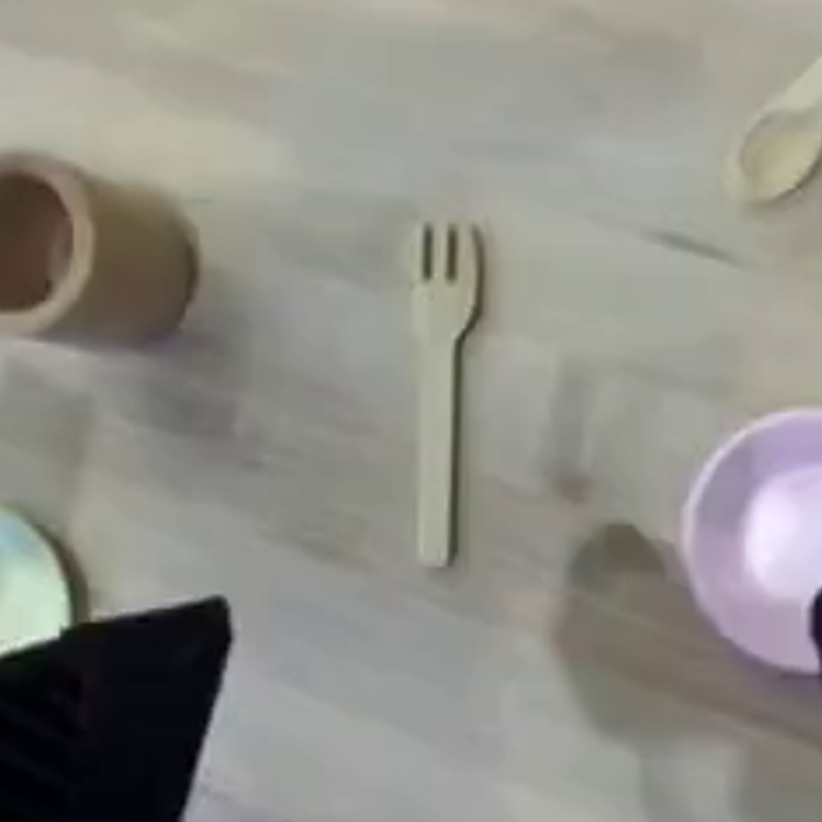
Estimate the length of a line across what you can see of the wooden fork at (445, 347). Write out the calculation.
Actual size ~ 11.3 cm
Opposite edges: (445, 222), (445, 564)
Apparent size = 564 - 222 = 342 px
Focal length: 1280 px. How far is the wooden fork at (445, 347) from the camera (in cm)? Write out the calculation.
Distance from the camera = focal length * actual size / apparent size = 1280 * 11.3 / 342 = 42.3 cm
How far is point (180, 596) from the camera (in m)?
0.45
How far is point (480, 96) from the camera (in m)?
0.42
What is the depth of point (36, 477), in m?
0.47
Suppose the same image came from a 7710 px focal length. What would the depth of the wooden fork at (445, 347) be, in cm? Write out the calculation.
Distance from the camera = focal length * actual size / apparent size = 7710 * 11.3 / 342 = 254.7 cm
